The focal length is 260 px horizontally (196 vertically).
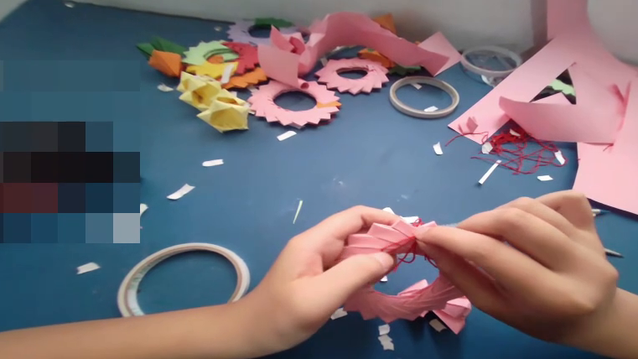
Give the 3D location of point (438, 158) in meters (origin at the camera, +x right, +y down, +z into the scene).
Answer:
(0.134, -0.033, 0.286)

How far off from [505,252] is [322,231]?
92mm

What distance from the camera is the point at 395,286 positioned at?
202 mm

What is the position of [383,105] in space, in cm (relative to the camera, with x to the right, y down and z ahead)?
(8.2, -11.8, 34.5)

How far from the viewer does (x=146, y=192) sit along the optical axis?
11.62 inches

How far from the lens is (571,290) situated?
0.244 ft

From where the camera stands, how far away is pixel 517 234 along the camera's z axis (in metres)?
0.09

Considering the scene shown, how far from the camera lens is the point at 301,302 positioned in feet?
0.36

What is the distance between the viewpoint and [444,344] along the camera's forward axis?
0.17 m

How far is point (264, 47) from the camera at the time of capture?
347 millimetres

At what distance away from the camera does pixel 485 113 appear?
31.8 centimetres

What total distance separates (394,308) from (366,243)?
0.07 meters

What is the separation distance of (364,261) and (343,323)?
117mm

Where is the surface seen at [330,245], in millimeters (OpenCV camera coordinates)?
(6, 49, 141)

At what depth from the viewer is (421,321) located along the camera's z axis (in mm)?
179

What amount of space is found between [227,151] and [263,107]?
78mm

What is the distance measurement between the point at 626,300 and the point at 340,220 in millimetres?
173
